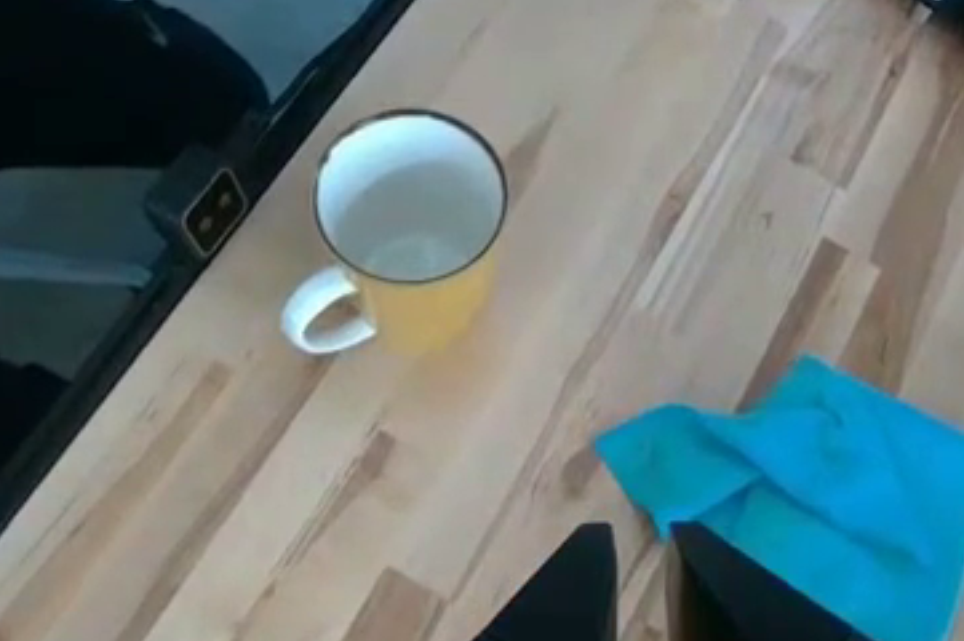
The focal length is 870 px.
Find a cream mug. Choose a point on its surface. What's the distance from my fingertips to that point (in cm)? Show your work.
Where the fingertips would meet: pixel (652, 561), depth ≈ 10.9 cm
Cream mug: pixel (412, 172), depth ≈ 44.3 cm
Ahead = object depth - fingertip depth = 44.3 - 10.9 = 33.4 cm
Right of the fingertips ≈ -9.0 cm
Down from the fingertips ≈ -14.1 cm
Distance = sqrt(ahead^2 + right^2 + down^2) = sqrt(33.4^2 + (-9.0)^2 + (-14.1)^2) = 37.4 cm
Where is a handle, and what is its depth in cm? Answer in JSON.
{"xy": [329, 287], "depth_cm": 40.8}
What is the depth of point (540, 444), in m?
0.512
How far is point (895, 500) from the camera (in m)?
0.510
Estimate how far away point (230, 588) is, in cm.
46.5
